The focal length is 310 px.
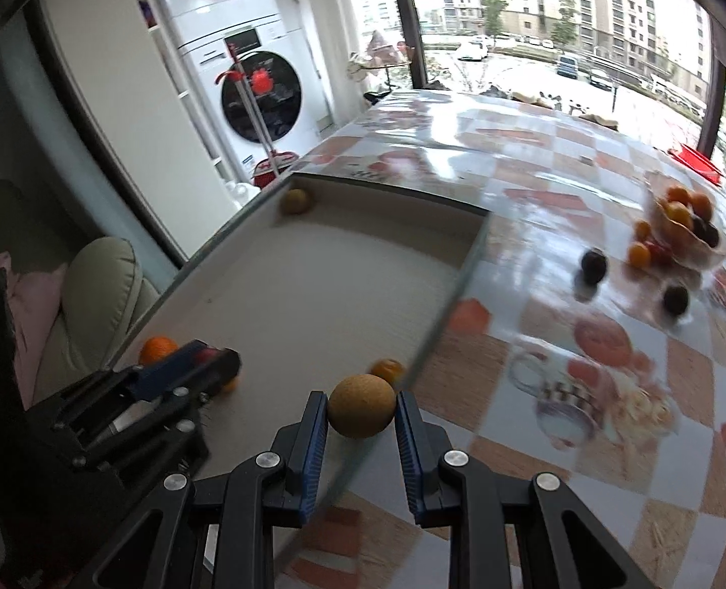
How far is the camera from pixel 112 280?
487 mm

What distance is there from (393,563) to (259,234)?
0.978 ft

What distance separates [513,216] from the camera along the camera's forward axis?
26.0 centimetres

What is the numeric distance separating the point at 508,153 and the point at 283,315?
330 mm

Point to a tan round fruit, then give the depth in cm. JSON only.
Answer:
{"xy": [361, 405], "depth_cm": 10.4}

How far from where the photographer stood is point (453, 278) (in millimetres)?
223

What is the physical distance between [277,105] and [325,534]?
1.640 metres

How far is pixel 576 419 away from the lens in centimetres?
14.4

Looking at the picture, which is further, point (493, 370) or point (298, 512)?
point (493, 370)

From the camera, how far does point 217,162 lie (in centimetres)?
119.7

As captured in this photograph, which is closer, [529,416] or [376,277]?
[529,416]

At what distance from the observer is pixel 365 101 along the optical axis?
1.574 meters

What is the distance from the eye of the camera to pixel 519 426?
0.497 ft

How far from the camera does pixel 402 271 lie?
0.237 m

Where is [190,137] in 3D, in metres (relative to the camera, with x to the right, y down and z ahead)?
(-0.513, -0.489, 0.750)

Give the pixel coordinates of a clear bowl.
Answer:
[691,241]

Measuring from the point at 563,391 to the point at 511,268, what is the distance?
0.103 m

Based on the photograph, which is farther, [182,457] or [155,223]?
[155,223]

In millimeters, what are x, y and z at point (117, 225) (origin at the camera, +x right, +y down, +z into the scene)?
(-722, -226, 694)
